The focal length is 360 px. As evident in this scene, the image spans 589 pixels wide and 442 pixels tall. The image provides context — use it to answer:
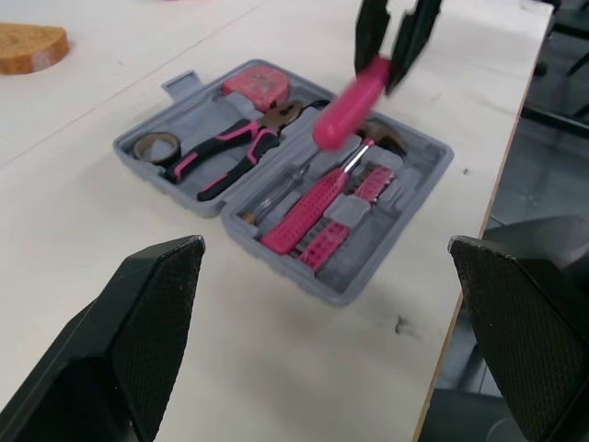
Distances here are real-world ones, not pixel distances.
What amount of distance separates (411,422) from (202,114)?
0.309 metres

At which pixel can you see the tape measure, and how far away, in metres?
(253, 87), 0.373 metres

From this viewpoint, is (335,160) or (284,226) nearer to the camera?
(284,226)

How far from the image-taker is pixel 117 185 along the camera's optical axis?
0.305 m

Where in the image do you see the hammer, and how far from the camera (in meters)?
(318, 197), 0.292 meters

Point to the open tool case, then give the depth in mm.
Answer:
(368, 257), 273 mm

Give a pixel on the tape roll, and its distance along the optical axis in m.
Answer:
(153,145), 0.326 m

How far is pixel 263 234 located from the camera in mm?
276

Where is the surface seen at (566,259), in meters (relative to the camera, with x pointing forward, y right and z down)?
(0.369, 0.280, 0.041)

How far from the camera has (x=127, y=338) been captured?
6.0 centimetres

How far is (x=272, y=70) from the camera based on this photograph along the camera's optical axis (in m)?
0.391

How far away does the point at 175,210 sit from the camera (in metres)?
0.292

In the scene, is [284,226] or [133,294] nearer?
[133,294]

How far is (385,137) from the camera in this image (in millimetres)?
344

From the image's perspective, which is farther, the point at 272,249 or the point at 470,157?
the point at 470,157

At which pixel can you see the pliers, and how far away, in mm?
[241,169], 310 mm

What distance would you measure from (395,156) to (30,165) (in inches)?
12.75

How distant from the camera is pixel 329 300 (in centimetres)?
24.2

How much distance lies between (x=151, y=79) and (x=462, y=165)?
345 mm

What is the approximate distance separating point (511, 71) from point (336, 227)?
37.6 cm

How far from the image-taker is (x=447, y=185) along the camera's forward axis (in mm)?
333

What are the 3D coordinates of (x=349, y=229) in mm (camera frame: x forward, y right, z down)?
(275, 41, 7)
